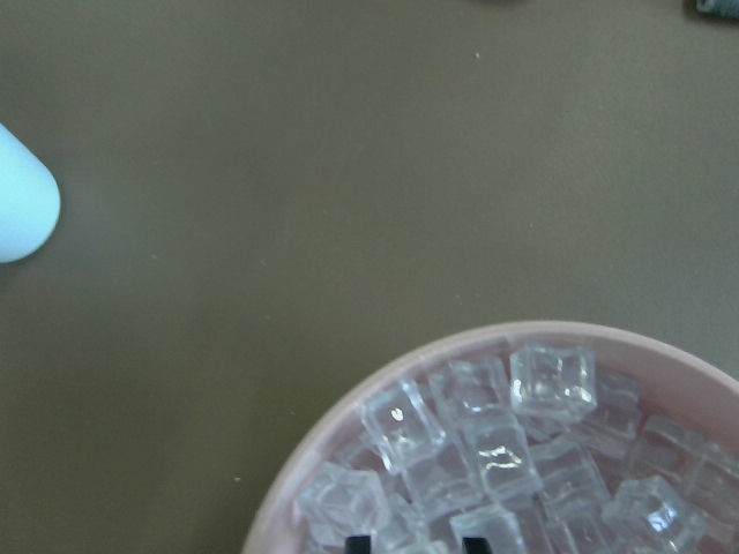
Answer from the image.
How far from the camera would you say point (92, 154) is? About 27.7 cm
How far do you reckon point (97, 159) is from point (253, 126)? About 8.2 cm
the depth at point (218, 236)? About 27.0 cm
